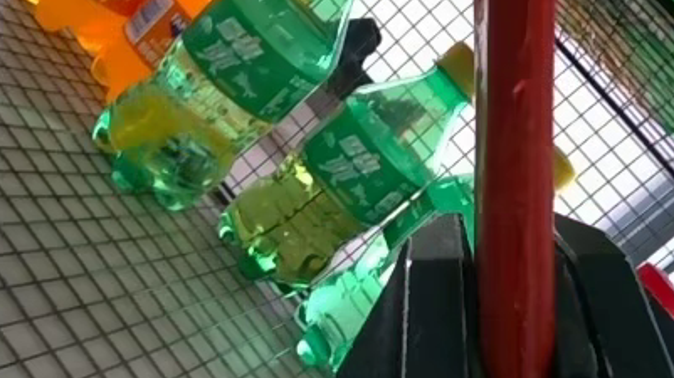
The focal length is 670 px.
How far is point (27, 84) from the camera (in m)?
0.301
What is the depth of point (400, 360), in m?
0.067
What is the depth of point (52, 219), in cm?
24.6
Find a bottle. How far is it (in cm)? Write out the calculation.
Location: (259, 47)
Edge pixels: (198, 16), (291, 109)
Apparent size = sqrt((291 - 198)**2 + (109 - 16)**2) = 132 px
True size ~ 5.7 cm
Distance = focal length * true size / apparent size = 670 * 5.7 / 132 = 28.9 cm
